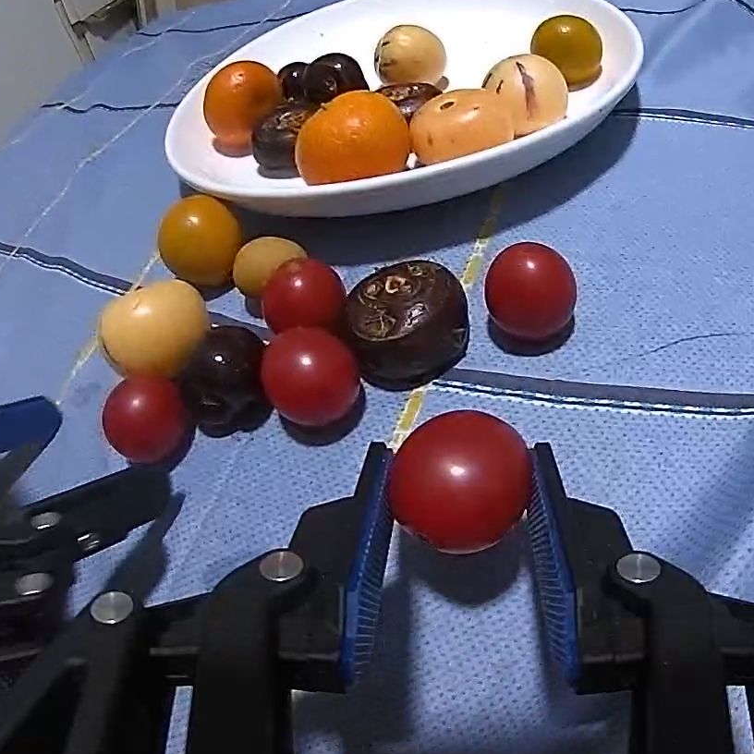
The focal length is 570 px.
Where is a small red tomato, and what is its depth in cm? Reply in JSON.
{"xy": [460, 477], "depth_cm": 10.3}
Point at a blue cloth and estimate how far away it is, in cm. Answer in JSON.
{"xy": [701, 402], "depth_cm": 16.0}
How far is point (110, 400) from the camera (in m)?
0.16
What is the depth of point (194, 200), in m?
0.21
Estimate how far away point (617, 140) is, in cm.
25.1
